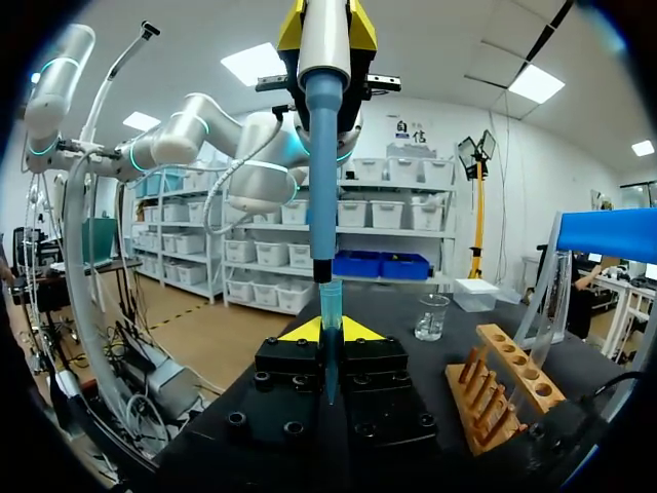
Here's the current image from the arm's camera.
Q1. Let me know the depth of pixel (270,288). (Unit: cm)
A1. 203.8 centimeters.

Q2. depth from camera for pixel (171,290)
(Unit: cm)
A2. 239.0 centimeters.

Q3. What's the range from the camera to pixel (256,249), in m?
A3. 2.277 meters.

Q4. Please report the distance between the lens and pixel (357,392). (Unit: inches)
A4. 2.5 inches.

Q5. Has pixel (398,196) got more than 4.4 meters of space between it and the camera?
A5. No.

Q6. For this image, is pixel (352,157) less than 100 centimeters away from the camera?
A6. No.

